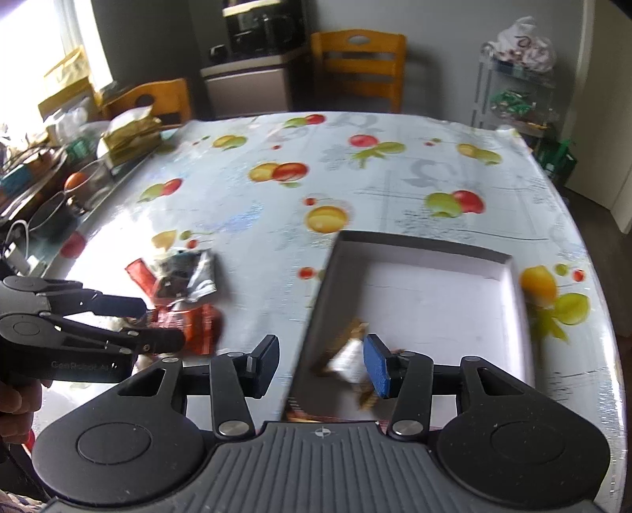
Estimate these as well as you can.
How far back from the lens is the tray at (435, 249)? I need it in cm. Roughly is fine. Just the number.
29
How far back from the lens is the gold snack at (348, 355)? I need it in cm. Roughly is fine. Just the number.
23
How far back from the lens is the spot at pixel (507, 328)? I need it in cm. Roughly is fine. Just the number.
25
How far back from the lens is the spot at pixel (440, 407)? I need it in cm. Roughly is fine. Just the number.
21
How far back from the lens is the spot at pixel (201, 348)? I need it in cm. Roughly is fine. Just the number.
27
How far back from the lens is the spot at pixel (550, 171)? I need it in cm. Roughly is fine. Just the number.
109
